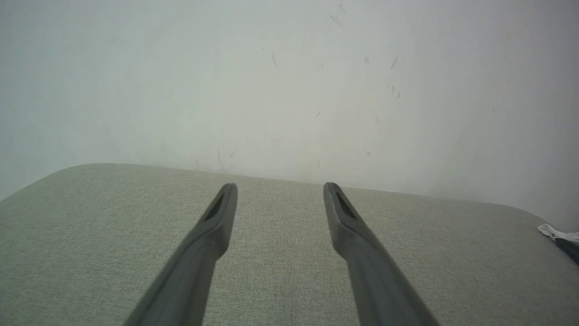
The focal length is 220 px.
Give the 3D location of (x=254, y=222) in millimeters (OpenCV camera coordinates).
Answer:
(-47, 89, 312)

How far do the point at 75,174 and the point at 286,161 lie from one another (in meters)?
0.437

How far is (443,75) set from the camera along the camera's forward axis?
500 mm

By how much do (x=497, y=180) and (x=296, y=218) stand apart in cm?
66.5

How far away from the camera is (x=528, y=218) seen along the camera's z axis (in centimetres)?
42.7

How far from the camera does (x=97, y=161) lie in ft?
1.971

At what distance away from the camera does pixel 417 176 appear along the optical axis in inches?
24.30

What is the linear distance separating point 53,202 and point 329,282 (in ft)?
1.308

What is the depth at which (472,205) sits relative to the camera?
436 mm

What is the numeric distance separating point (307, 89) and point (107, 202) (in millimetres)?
429

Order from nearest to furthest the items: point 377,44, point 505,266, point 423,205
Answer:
point 505,266
point 423,205
point 377,44

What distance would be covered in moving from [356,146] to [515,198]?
0.548 m

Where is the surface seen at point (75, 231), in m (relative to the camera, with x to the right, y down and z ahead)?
(-0.260, 0.088, 0.261)

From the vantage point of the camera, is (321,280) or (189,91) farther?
(189,91)

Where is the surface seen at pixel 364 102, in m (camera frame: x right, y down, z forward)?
(0.182, -0.133, 0.527)

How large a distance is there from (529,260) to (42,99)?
1.035m

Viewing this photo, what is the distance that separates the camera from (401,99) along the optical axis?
1.718 ft

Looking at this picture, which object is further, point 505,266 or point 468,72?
point 468,72

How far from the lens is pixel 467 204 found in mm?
437

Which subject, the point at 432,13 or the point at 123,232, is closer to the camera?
the point at 123,232

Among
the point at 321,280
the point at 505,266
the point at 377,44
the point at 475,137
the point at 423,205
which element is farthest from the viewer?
the point at 475,137

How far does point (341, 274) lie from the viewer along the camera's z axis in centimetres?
24.5

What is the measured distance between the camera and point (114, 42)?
46.9 cm
